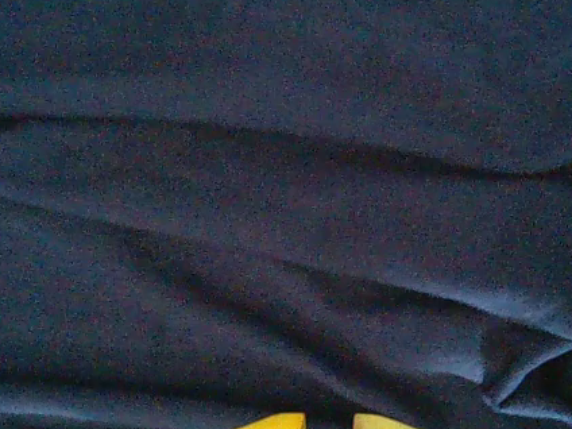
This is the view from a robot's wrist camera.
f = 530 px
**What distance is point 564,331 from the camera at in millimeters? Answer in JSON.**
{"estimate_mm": 161}

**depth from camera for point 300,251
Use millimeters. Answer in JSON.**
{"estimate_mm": 194}

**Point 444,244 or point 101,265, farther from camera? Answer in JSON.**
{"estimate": "point 101,265"}

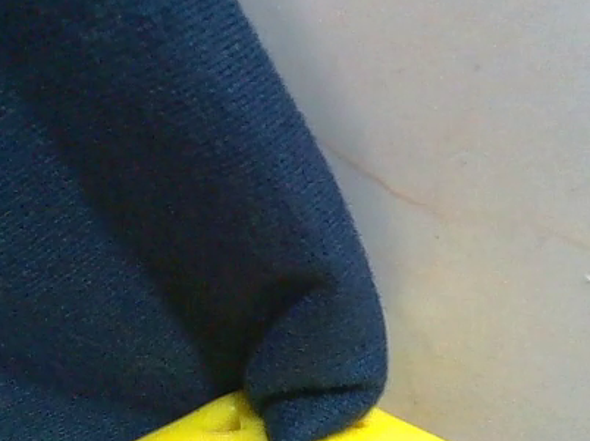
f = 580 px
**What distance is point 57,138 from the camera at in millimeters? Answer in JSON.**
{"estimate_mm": 80}

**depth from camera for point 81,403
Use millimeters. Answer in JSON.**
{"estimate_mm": 99}

